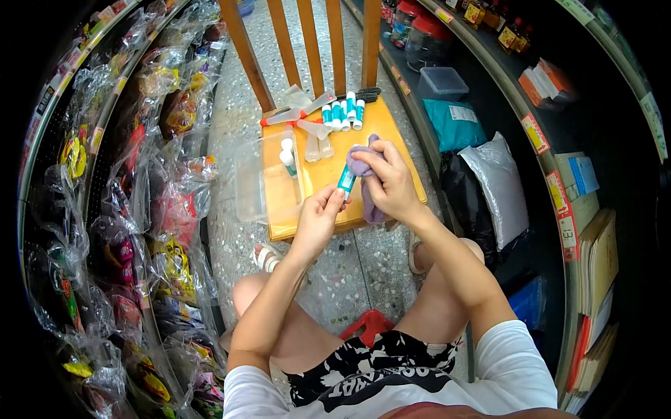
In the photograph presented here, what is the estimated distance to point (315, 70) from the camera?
1.437 ft

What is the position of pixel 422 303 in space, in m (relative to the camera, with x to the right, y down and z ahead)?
(0.168, 0.199, 0.419)

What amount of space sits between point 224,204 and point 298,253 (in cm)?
77.1

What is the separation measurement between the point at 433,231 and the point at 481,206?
401mm

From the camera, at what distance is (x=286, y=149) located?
0.417 meters

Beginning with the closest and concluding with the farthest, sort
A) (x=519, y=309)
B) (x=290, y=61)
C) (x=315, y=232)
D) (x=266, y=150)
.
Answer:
(x=315, y=232)
(x=290, y=61)
(x=266, y=150)
(x=519, y=309)

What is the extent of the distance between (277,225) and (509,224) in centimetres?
69.0

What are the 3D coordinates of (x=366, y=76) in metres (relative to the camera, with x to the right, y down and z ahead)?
(0.059, -0.385, 0.517)

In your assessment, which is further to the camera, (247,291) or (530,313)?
(530,313)

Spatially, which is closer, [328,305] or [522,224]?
[522,224]

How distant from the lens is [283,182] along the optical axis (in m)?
0.499

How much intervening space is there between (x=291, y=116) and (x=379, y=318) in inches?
28.75

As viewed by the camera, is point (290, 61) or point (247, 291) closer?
point (247, 291)

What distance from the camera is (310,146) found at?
0.498 meters

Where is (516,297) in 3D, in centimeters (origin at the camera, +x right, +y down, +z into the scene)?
(65.0, 32.1, 57.6)

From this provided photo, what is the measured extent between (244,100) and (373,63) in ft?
2.979

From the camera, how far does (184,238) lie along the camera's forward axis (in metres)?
0.668

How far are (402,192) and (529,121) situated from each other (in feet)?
1.295

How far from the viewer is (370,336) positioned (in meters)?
0.626

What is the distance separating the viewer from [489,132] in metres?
0.729

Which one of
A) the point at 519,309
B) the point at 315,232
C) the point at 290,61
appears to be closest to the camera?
the point at 315,232

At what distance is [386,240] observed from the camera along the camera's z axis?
0.862m

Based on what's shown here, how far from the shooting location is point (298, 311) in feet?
1.322
